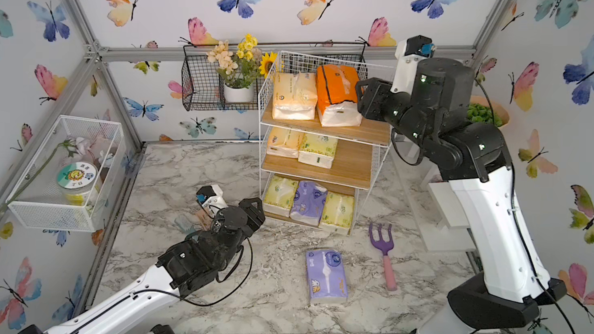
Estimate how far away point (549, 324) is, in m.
0.740
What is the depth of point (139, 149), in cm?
124.3
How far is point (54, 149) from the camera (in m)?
0.729
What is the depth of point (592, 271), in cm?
63.5
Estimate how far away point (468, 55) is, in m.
0.950
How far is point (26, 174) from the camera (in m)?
0.631
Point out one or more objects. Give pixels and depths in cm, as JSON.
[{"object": "yellow green tissue pack", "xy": [314, 150], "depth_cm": 80.0}, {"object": "purple pink garden fork", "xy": [385, 245], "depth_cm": 95.6}, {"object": "white pot with flowers", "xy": [243, 64], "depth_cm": 86.7}, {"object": "artificial pink rose stem", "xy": [78, 146], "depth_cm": 76.5}, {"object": "yellow tissue pack", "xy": [338, 210], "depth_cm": 96.6}, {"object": "round green lidded jar", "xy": [75, 180], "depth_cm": 65.9}]
